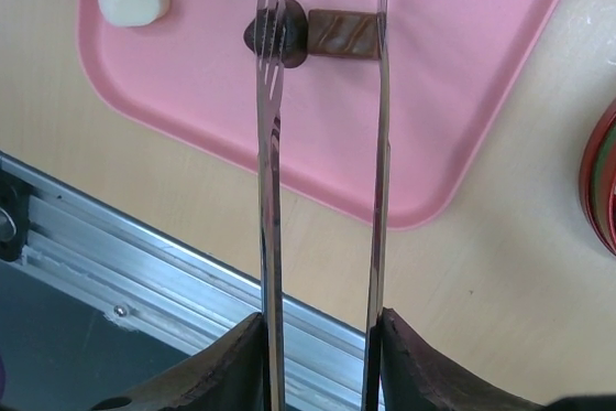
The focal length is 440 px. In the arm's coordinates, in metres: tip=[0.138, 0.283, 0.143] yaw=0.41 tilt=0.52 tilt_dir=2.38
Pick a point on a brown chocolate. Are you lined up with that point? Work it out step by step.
Brown chocolate: at (338, 34)
Spot straight below the gripper: (372, 222)
Gap right in the image ≈ -0.014 m
Gap up in the image ≈ 0.096 m
Image right, in the arm's axes = (cos(yaw), sin(yaw)) = (cos(0.41), sin(0.41)) = (0.917, 0.399)
Image up, in the arm's axes = (-sin(yaw), cos(yaw)) = (-0.399, 0.917)
Move = gap right × image right + gap up × image up = -0.014 × (0.917, 0.399) + 0.096 × (-0.399, 0.917) = (-0.051, 0.082) m
New position = tip + move = (0.138, 0.283) + (-0.051, 0.082) = (0.087, 0.365) m
Distance to move = √((-0.051)² + 0.082²) = 0.097 m
Lined up (within 0.02 m)? 0.097 ≥ 0.02, so no
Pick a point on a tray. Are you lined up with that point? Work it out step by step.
Tray: at (178, 74)
Spot straight below the gripper: (372, 222)
Gap right in the image ≈ -0.109 m
Gap up in the image ≈ 0.081 m
Image right, in the arm's axes = (cos(yaw), sin(yaw)) = (cos(0.41), sin(0.41)) = (0.917, 0.399)
Image up, in the arm's axes = (-sin(yaw), cos(yaw)) = (-0.399, 0.917)
Move = gap right × image right + gap up × image up = -0.109 × (0.917, 0.399) + 0.081 × (-0.399, 0.917) = (-0.132, 0.031) m
New position = tip + move = (0.138, 0.283) + (-0.132, 0.031) = (0.006, 0.314) m
Distance to move = √((-0.132)² + 0.031²) = 0.136 m
Lined up (within 0.02 m)? 0.136 ≥ 0.02, so no
